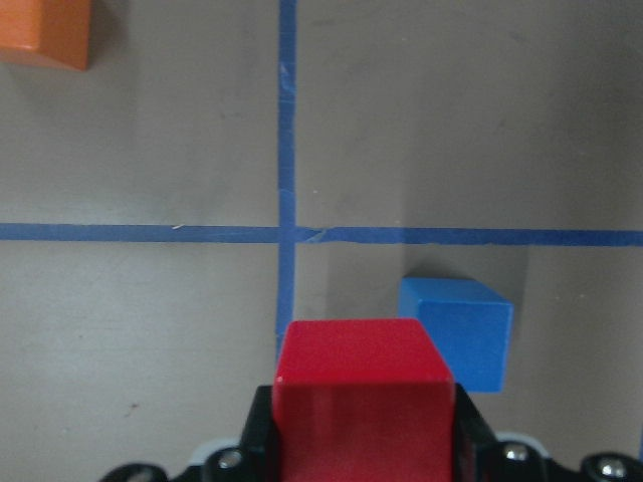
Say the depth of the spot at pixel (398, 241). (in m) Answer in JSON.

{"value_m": 0.279}

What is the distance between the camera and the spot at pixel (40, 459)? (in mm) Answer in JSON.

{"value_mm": 297}

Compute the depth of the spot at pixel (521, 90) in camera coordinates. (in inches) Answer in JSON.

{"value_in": 10.5}

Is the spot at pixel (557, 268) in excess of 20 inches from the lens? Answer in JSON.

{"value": false}

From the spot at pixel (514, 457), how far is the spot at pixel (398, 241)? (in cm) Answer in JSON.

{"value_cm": 17.9}

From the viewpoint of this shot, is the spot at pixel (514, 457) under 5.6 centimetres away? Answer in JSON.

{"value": false}

